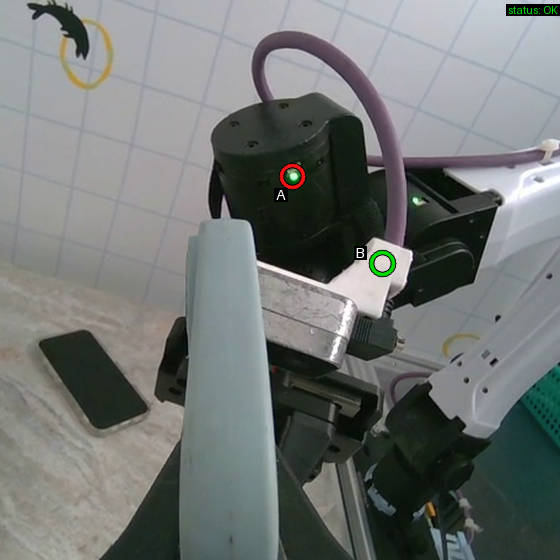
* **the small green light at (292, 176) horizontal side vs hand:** right
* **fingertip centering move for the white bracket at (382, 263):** 56 millimetres to the right, 6 millimetres up
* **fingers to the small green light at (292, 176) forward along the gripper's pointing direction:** 150 millimetres
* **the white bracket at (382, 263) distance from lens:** 170 millimetres
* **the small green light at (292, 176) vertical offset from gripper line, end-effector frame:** 21 millimetres up
